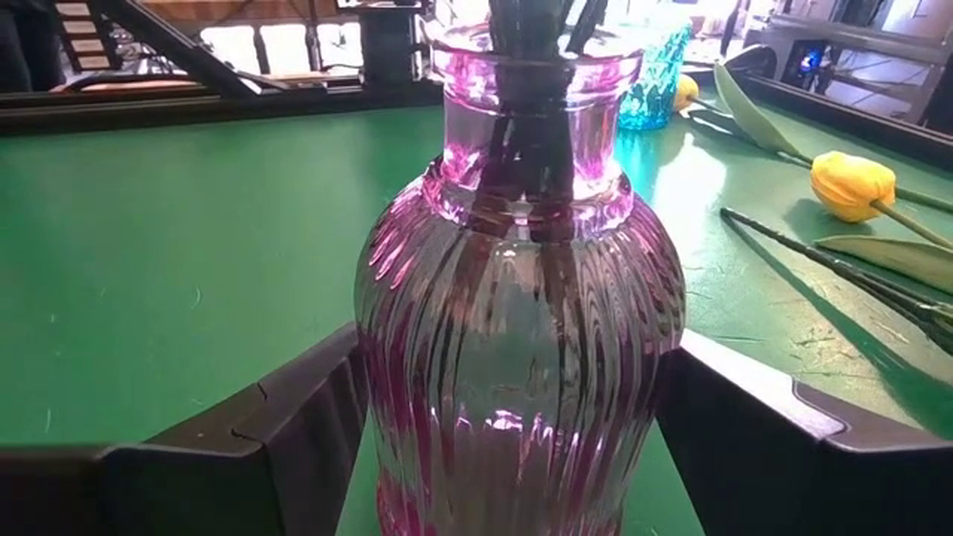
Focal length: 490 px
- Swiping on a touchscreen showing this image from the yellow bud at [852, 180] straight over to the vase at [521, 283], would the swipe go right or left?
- left
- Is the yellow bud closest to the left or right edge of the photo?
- right
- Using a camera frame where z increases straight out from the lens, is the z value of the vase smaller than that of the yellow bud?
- yes
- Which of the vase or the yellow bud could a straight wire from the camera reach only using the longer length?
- the yellow bud
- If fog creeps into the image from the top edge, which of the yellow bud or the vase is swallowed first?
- the yellow bud
